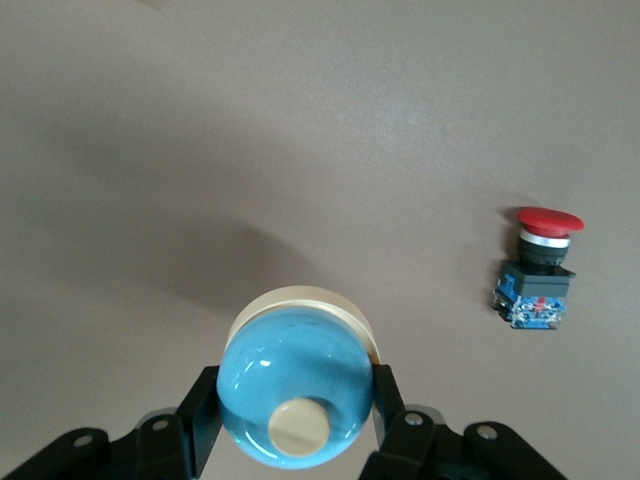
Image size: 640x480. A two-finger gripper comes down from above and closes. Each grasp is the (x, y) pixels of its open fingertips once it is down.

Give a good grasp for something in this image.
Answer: [[491, 261], [571, 268]]

